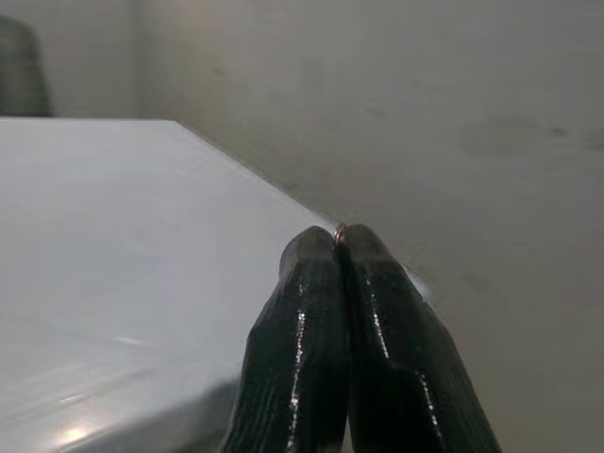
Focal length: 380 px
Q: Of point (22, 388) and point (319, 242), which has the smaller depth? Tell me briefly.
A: Closer: point (319, 242)
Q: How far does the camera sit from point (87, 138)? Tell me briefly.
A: About 79cm from the camera.
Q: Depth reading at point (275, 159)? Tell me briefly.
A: 82cm.
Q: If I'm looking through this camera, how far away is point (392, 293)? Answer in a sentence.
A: It's 7cm away.
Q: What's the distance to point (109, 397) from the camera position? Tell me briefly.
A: 21cm.
